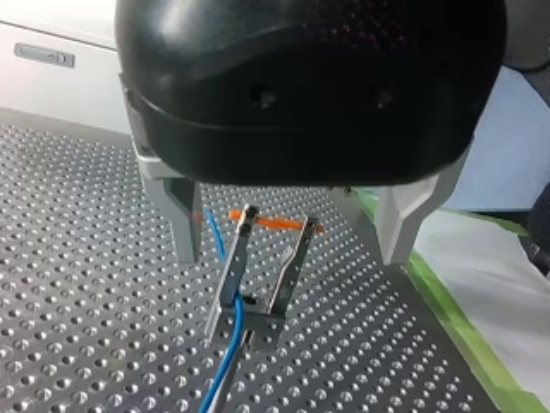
**Question:** How much further from the camera does pixel [432, 377] appear to be than the forked metal clip @ [262, 305]? Round it.
**Answer:** 21 cm.

**Question:** Quick one: depth of pixel [19, 245]? Round it.
**Answer:** 42 cm.

**Question:** whether pixel [502, 386] is farther from the viewer than pixel [516, 90]
Reply YES or NO.
**Answer:** NO.

**Question:** Quick check: how far is the forked metal clip @ [262, 305] from pixel [516, 90]? Round it.
**Answer:** 114 cm.

**Question:** Given 62 cm, is pixel [531, 119] nearer the camera than that? Reply YES or NO.
**Answer:** NO.

**Question:** how far is it pixel [76, 55] to pixel [23, 38]
Round it.
**Answer:** 11 cm.

**Question:** What's the camera's distance to pixel [23, 38]? Round it.
**Answer:** 106 cm.

